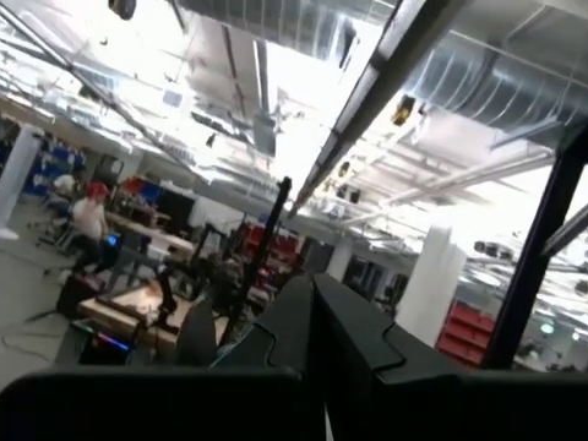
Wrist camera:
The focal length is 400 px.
What depth does the camera see the surface at column 150, row 92 at?
Options: 5.32m | 8.81m
5.32m
From the camera, how far is the surface at column 491, row 79?
Options: 13.49m | 2.53m | 4.42m | 7.72m
2.53m
I'd like the distance from the camera to the surface at column 573, row 47.
Options: 1.55m | 1.00m | 2.42m
2.42m
From where this photo was taken, how far away is the surface at column 344, row 23?
Options: 1.64m | 2.48m
2.48m
What's the distance from my viewpoint to the surface at column 375, row 249?
Options: 11.66m | 5.77m | 23.54m | 2.86m
5.77m
What depth does the camera see the surface at column 125, row 156 at?
Options: 2.97m | 0.83m | 5.60m | 1.57m
5.60m
does the surface at column 39, row 223 sit further than 3m away from the lens
Options: Yes | No
Yes
